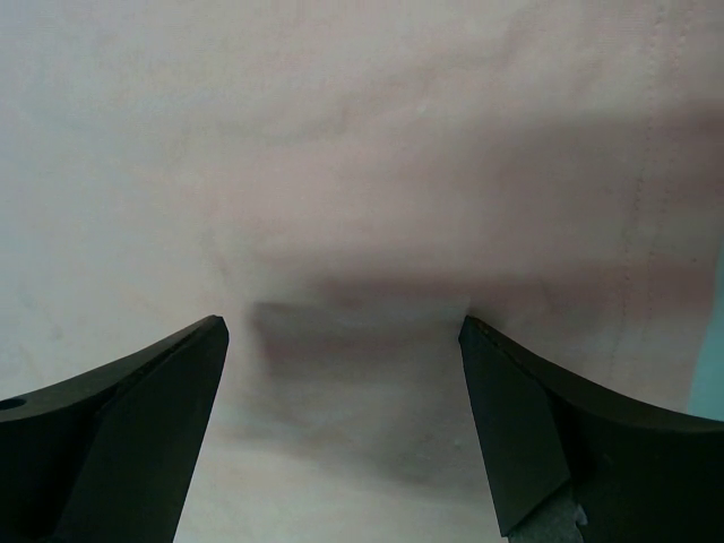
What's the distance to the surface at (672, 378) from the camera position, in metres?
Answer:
0.140
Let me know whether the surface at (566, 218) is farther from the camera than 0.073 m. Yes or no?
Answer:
Yes.
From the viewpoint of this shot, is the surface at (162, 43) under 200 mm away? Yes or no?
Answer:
Yes.
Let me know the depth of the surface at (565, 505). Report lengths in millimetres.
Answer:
76
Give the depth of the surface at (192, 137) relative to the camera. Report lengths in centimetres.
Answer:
15.4
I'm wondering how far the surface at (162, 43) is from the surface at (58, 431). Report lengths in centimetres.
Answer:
13.2
